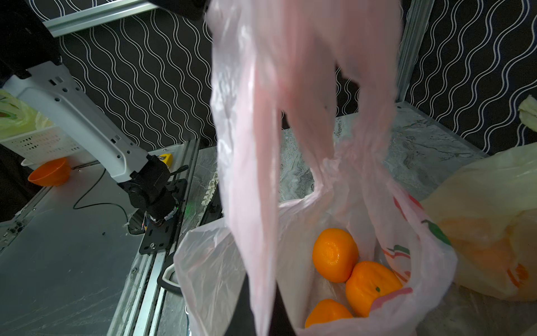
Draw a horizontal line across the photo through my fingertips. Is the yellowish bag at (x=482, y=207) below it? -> No.
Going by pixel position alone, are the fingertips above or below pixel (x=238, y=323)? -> Above.
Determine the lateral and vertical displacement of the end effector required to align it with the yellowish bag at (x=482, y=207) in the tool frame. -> 26.8 cm to the right and 5.7 cm down.
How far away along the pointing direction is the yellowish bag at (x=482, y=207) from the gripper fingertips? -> Roughly 12.2 cm.
